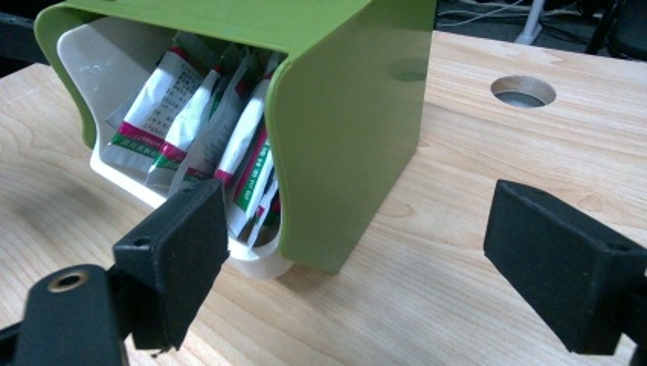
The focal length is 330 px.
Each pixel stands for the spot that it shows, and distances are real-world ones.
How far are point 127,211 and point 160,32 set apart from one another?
126mm

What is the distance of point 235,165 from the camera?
14.5cm

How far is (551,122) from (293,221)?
0.762ft

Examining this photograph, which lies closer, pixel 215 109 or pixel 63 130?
pixel 215 109

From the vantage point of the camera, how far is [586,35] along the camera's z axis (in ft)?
4.855

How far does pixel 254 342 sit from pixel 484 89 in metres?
0.268

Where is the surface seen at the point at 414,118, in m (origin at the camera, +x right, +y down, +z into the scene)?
(0.058, -0.041, 0.211)

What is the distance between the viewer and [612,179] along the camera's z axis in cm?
20.8

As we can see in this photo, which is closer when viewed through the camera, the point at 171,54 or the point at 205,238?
the point at 205,238

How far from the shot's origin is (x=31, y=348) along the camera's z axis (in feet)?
0.150

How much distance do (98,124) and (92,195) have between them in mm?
107

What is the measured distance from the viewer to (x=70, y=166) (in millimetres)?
278

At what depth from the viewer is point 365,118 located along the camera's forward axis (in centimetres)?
14.5

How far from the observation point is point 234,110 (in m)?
0.165

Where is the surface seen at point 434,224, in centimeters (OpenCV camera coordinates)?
(6.7, 2.6, 20.0)

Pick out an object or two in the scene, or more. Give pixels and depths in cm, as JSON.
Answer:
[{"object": "sachets", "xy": [212, 130], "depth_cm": 16.4}]

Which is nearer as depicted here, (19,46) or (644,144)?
(19,46)

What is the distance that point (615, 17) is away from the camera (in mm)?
697
